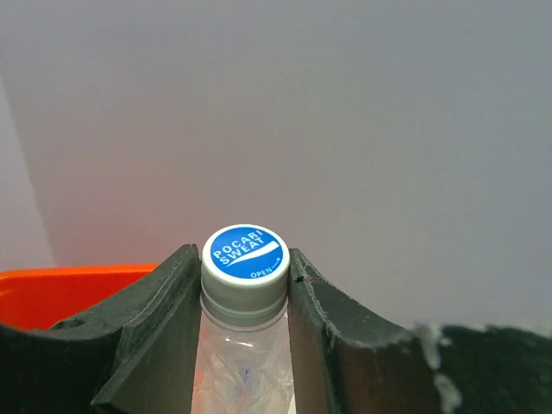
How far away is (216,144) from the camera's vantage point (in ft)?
1.907

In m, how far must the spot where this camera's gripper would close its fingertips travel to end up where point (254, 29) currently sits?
0.440

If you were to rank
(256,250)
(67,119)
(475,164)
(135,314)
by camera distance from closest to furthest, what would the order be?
(135,314) < (256,250) < (67,119) < (475,164)

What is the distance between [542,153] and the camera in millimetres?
613

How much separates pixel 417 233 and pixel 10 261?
26.77 inches

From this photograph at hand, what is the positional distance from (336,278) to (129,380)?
679mm

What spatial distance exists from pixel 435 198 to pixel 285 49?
35.6cm

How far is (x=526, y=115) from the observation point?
0.575m

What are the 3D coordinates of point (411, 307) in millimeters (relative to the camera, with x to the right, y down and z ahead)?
(273, 203, 763)

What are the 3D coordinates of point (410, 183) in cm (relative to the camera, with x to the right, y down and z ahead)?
(22.3, -3.9, 63.5)

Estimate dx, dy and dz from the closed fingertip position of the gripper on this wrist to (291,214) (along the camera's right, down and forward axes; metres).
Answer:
(0.040, -0.006, 0.505)

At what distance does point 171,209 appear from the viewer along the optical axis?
2.093ft

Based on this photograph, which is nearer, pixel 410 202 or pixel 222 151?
pixel 222 151

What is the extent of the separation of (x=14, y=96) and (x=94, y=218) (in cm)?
22.6

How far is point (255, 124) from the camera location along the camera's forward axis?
568 mm

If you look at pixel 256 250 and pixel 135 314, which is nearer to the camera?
pixel 135 314

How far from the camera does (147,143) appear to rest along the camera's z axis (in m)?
0.575

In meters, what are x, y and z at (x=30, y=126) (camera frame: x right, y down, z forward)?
(-0.380, -0.125, 0.555)

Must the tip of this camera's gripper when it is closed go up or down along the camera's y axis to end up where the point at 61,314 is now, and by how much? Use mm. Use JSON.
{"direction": "down", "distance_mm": 137}

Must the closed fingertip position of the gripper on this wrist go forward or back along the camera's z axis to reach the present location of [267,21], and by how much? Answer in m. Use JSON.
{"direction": "forward", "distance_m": 0.352}

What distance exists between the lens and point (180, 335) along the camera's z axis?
0.101m

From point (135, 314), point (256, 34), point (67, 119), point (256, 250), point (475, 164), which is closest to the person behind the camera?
point (135, 314)

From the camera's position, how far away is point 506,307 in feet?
2.535

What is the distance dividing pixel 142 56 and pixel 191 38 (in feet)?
0.246

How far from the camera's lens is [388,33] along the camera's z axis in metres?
0.511

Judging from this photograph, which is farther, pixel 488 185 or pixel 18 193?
pixel 488 185

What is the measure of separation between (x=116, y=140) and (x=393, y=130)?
1.408 feet
